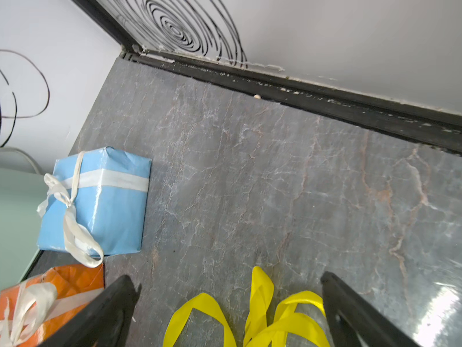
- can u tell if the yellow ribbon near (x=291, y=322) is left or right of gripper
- Should be right.
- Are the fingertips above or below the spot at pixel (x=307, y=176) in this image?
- The fingertips appear below the spot at pixel (x=307, y=176) in the image.
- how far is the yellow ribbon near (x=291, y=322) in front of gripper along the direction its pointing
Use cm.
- Roughly 3.9 cm ahead of the tips.
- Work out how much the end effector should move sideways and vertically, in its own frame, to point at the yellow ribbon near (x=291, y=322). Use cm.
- Move the gripper 5.8 cm right and 10.4 cm down.
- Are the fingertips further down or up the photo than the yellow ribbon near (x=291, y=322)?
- In the photo, the fingertips appear further up.
